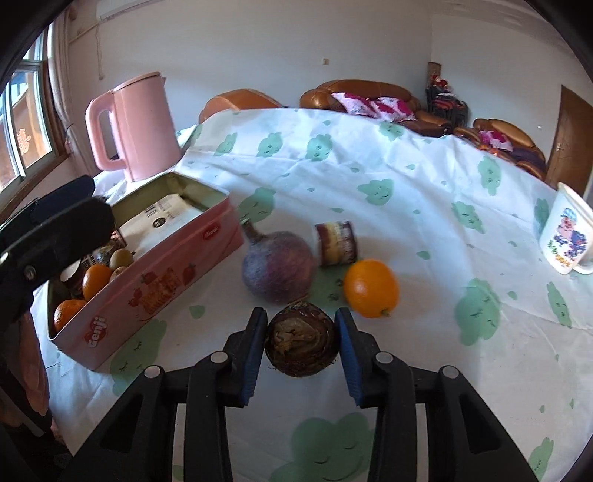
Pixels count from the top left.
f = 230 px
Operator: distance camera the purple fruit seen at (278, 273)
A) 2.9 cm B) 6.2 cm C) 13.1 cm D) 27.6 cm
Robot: C) 13.1 cm
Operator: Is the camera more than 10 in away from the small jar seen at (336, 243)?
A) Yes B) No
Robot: B) No
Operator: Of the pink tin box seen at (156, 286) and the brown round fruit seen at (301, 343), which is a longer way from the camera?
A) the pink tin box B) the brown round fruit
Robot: A) the pink tin box
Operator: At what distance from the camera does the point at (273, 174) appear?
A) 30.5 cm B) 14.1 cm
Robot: A) 30.5 cm
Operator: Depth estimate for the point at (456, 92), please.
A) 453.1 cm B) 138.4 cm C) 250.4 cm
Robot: C) 250.4 cm
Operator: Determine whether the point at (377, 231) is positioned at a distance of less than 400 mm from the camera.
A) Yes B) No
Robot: A) Yes
